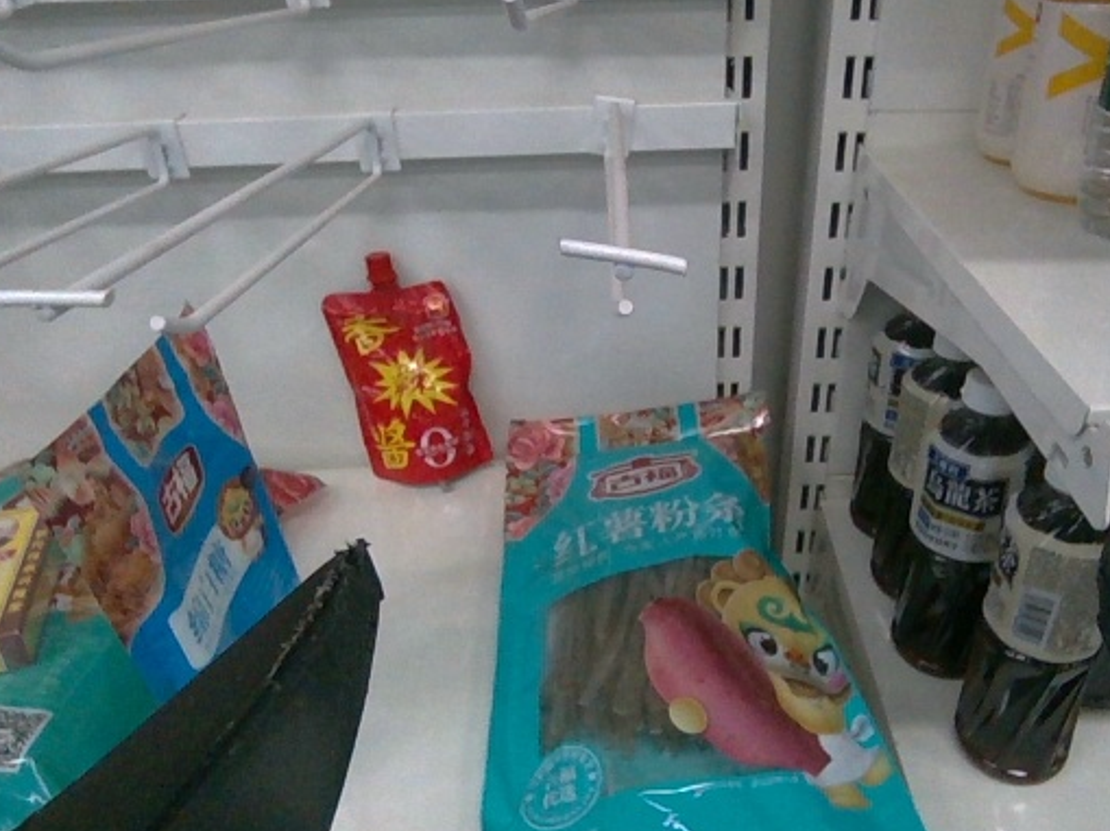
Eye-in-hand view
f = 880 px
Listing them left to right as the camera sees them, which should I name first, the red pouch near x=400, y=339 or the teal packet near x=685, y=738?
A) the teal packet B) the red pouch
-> B) the red pouch
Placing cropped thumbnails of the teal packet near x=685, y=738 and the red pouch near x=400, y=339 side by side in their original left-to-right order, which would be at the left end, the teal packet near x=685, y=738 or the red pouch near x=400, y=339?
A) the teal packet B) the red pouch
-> B) the red pouch
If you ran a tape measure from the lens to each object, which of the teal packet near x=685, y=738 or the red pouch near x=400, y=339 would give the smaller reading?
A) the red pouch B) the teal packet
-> B) the teal packet
